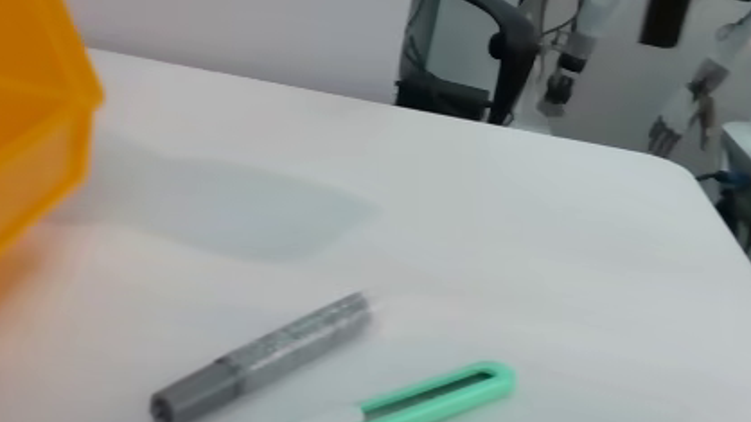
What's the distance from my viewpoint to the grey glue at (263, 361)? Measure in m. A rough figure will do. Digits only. 0.37
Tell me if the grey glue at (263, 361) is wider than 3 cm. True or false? False.
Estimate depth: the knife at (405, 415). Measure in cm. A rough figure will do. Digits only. 36
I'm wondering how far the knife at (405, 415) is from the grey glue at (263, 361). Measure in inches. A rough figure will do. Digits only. 2
